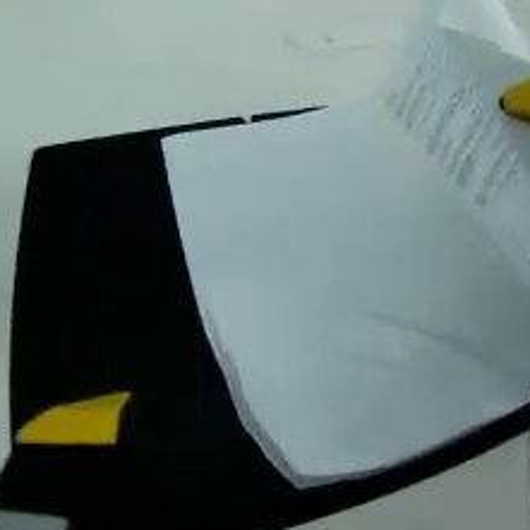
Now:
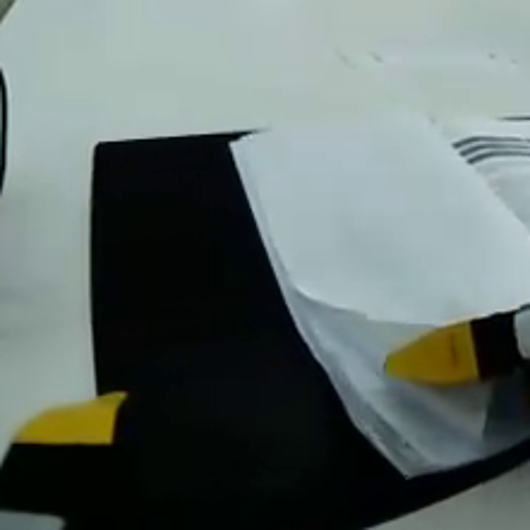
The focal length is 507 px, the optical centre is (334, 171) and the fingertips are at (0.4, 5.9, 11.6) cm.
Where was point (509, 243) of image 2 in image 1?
[451, 219]
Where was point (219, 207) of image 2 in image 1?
[144, 201]
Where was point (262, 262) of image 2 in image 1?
[176, 252]
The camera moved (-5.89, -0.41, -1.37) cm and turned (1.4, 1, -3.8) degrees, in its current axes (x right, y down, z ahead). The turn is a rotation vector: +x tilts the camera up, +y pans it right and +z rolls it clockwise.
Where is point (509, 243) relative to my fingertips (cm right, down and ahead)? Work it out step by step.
Same point in image 1: (451, 219)
Lens distortion: too large to triangulate
Depth: about 34.6 cm
Right of the camera: about 12.6 cm
Down from the camera: about 5.2 cm
Offset = (right, down, depth) - fingertips = (12.6, 5.2, 34.6) - (0.4, 5.9, 11.6) = (12.2, -0.7, 23.0) cm
Would closing now pinch that exact spot? no
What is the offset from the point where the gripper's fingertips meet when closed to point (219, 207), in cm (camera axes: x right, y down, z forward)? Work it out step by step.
Same point in image 1: (144, 201)
Lens distortion: too large to triangulate
Depth: about 34.4 cm
Right of the camera = (x - centre x) * depth / focal length = (219 - 334) * 34.4 / 507 = -7.8 cm
Down from the camera = (y - centre y) * depth / focal length = (207 - 171) * 34.4 / 507 = 2.4 cm
Offset = (right, down, depth) - fingertips = (-7.8, 2.4, 34.4) - (0.4, 5.9, 11.6) = (-8.2, -3.5, 22.8) cm
Would closing now pinch that exact spot? no
